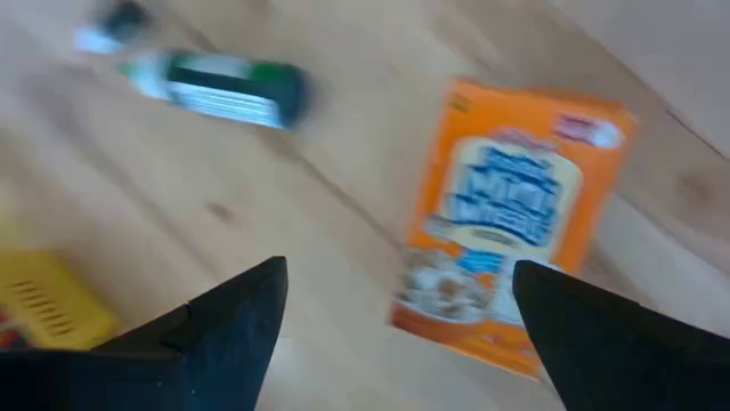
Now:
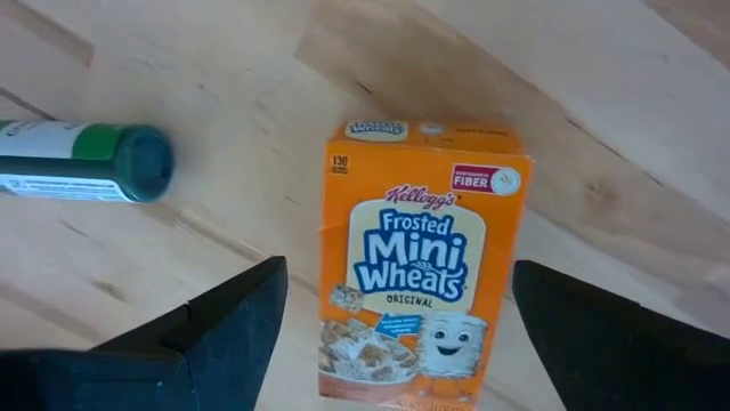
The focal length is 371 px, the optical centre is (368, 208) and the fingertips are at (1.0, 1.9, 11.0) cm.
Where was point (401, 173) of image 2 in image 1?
[511, 117]
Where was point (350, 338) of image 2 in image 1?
[432, 268]
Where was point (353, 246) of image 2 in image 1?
[452, 177]
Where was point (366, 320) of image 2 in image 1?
[450, 251]
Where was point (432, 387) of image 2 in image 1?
[499, 334]
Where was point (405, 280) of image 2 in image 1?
[495, 217]
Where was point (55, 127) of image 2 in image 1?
[234, 58]
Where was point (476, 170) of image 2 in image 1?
[580, 122]
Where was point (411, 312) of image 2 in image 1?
[494, 250]
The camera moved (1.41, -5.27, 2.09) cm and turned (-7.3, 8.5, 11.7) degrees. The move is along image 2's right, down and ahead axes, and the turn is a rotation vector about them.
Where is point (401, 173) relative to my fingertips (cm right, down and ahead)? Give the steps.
In image 1: (511, 117)
Lens distortion: small
Corrected for the turn = (511, 117) rotated by (7.3, -8.5, -11.7) degrees = (430, 48)
Shift in y = 48 - 173 = -125 px
Pixels from centre = 48 - 208 = -160 px
Depth = (focal length * move down - pixels from centre * move ahead) / shift = (371 * (-5.27) - (-160) * 2.09) / (-125) = (-1955.17 - (-334.4)) / (-125) = -1620.77 / (-125) = 13.0 cm
Right of the camera = (x - centre x) * depth / focal length = (401 - 368) * 13.0 / 371 = 1.2 cm
Down from the camera = (y - centre y) * depth / focal length = (173 - 208) * 13.0 / 371 = -1.2 cm
Offset = (right, down, depth) - fingertips = (1.2, -1.2, 13.0) - (1.0, 1.9, 11.0) = (0.2, -3.1, 2.0) cm
Between the fingers? no
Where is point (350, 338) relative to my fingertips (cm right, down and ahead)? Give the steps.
In image 1: (432, 268)
Lens distortion: small
Corrected for the turn = (432, 268) rotated by (7.3, -8.5, -11.7) degrees = (382, 212)
Shift in y = 212 - 338 = -126 px
Pixels from centre = 212 - 208 = 4 px
Depth = (focal length * move down - pixels from centre * move ahead) / shift = (371 * (-5.27) - 4 * 2.09) / (-126) = (-1955.17 - 8.36) / (-126) = -1963.53 / (-126) = 15.6 cm
Right of the camera = (x - centre x) * depth / focal length = (350 - 368) * 15.6 / 371 = -0.8 cm
Down from the camera = (y - centre y) * depth / focal length = (338 - 208) * 15.6 / 371 = 5.5 cm
Offset = (right, down, depth) - fingertips = (-0.8, 5.5, 15.6) - (1.0, 1.9, 11.0) = (-1.8, 3.6, 4.6) cm
Between the fingers? no
